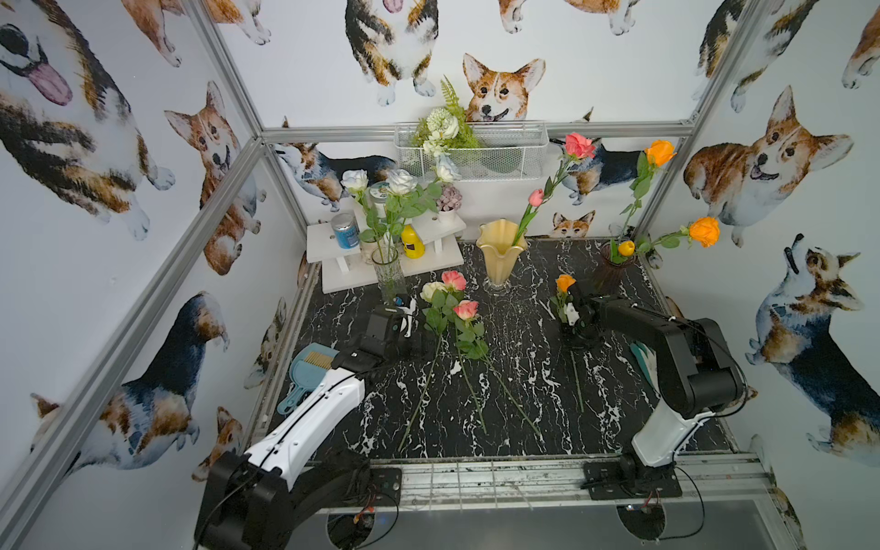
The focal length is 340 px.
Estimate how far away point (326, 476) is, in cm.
57.7
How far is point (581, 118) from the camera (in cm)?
95.8
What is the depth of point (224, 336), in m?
0.797
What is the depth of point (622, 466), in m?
0.695
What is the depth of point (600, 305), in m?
0.712
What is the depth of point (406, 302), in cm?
75.5
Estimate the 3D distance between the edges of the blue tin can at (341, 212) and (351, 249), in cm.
11.0
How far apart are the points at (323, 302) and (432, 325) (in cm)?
36.5
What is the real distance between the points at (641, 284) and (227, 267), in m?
1.183
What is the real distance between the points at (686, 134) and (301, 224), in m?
1.212
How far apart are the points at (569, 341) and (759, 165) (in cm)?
58.9
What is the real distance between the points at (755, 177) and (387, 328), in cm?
89.1
